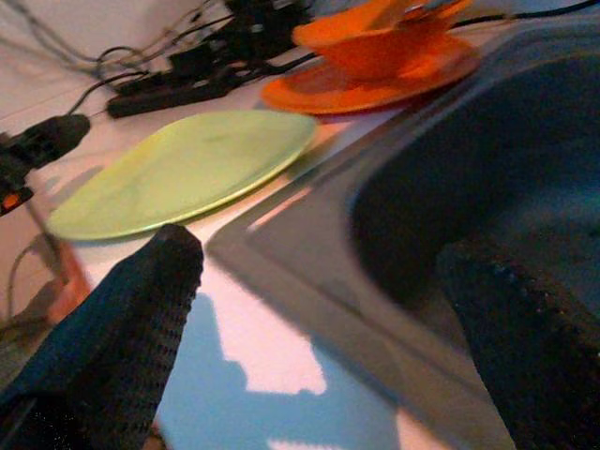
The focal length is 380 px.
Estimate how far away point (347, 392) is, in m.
0.137
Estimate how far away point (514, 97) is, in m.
0.329
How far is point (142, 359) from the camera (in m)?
0.068
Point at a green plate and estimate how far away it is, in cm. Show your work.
Location: (187, 168)
Opposite edges: (50, 229), (306, 116)
Size in the image = √((306 − 50)² + (229 − 116)²) = 280 px
Real size ≈ 23.2 cm
Depth = focal length × real size ÷ size in the image = 380 × 23.2 ÷ 280 = 31.5 cm
